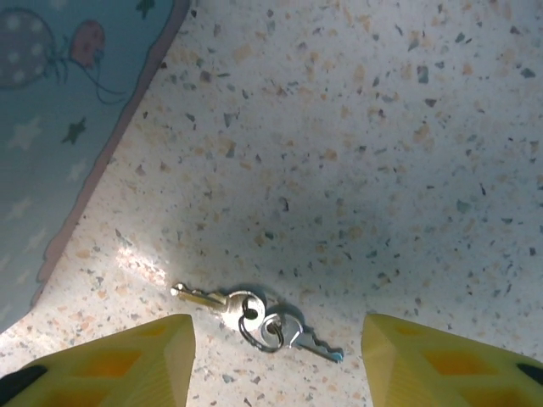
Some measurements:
How far away from the viewer does point column 471, row 150 sit? Measure in inches.
3.7
Let me check the distance from point column 340, row 49 to the keys at column 252, row 316. Measure in inches.
3.3
Q: distance between point column 94, row 319 and point column 207, row 242? Measure in inches.
1.9
Using depth, how far is point column 471, row 150 from point column 522, row 326? Measure in inches.
2.5
If I'm looking through this camera, how far away is point column 207, row 242? Measure in inches.
4.0
Say the depth of point column 340, row 49. Measure in inches.
3.5
What is the distance between point column 270, row 242 and point column 101, row 236, measured point to point? Measure in inches.
2.1
